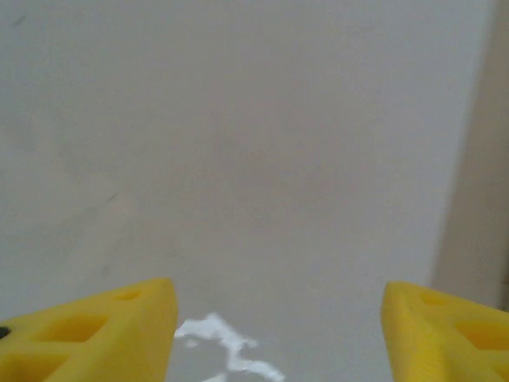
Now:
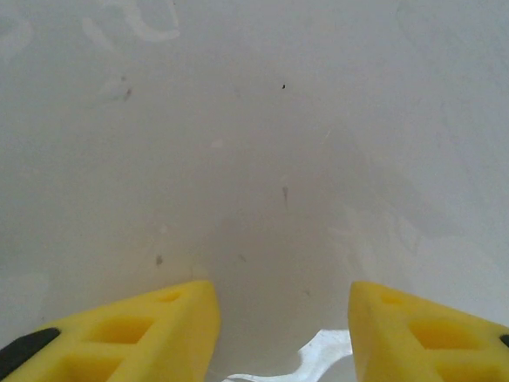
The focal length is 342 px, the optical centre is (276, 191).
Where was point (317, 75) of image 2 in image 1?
[388, 176]
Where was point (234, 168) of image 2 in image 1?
[341, 233]
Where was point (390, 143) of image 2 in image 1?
[432, 214]
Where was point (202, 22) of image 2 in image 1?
[326, 152]
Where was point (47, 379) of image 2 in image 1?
on the gripper
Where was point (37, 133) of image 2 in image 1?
[242, 219]
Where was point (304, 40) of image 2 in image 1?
[381, 156]
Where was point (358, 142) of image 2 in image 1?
[412, 215]
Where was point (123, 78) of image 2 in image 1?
[285, 186]
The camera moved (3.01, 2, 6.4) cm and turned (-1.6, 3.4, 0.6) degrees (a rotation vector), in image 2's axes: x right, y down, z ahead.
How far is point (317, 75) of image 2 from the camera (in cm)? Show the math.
Same point in image 1: (388, 176)
Lens distortion: small
With the camera's turn undone = (388, 176) rotated by (1.6, -3.4, -0.6) degrees = (366, 166)
Shift in y = 166 − 75 = 91 px
Pixels from centre = 166 − 191 = -25 px
Depth = (focal length × move down − pixels from centre × move ahead) / shift = (342 × 2 − (-25) × 6.4) / 91 = (684 − (-160)) / 91 = 844 / 91 = 9.3 cm
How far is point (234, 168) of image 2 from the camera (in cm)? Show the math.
Same point in image 1: (341, 233)
Lens distortion: small
With the camera's turn undone = (341, 233) rotated by (1.6, -3.4, -0.6) degrees = (320, 222)
Shift in x = 320 − 234 = 86 px
Pixels from centre = 320 − 276 = 44 px
Depth = (focal length × move right − pixels from centre × move ahead) / shift = (342 × 3.01 − 44 × 6.4) / 86 = (1029.42 − 281.6) / 86 = 747.82 / 86 = 8.7 cm
